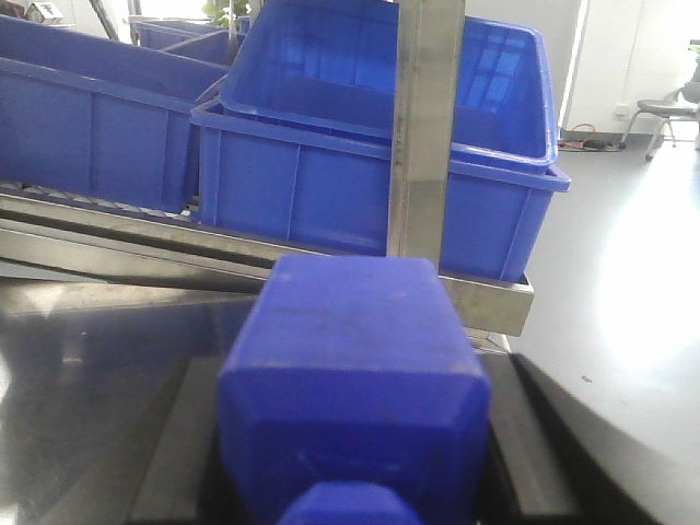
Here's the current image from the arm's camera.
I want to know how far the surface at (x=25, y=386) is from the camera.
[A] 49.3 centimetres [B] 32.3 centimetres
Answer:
[A] 49.3 centimetres
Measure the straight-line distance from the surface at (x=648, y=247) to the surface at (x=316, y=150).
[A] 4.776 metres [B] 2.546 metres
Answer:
[B] 2.546 metres
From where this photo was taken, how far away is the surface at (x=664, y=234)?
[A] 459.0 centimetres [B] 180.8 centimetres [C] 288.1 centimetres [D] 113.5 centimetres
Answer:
[C] 288.1 centimetres
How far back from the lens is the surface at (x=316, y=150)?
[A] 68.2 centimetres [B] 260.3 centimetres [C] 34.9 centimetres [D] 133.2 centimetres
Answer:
[A] 68.2 centimetres
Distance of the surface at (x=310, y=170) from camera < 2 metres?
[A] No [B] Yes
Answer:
[B] Yes
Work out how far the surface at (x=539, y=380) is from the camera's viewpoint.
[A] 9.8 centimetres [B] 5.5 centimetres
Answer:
[A] 9.8 centimetres
